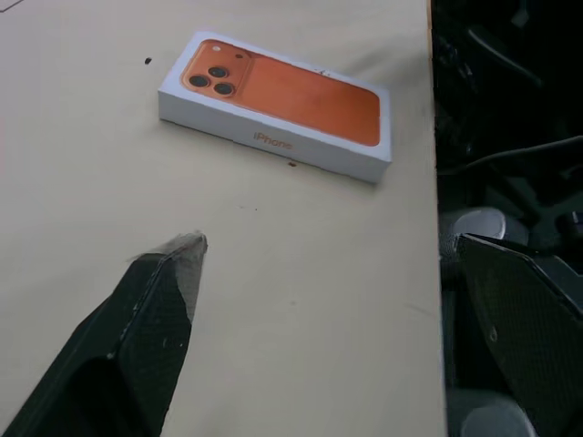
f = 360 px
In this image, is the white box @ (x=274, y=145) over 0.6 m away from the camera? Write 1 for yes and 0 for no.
0
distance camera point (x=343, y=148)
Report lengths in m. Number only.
0.269
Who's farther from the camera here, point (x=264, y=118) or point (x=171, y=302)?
point (x=264, y=118)
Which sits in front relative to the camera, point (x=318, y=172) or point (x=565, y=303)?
point (x=565, y=303)
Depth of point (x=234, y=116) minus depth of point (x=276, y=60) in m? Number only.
-0.051
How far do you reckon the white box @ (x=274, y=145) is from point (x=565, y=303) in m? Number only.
0.231
